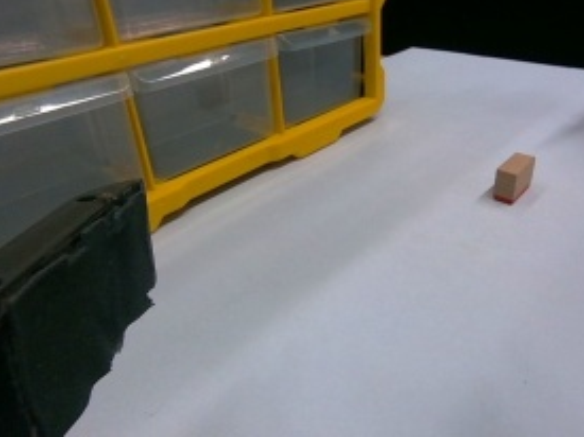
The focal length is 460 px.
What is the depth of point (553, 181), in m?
0.352
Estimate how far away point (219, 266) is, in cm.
27.3
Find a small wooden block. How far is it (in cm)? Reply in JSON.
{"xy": [514, 170], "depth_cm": 31.6}
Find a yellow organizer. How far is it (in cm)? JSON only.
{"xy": [156, 56], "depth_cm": 28.4}
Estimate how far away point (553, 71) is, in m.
0.620
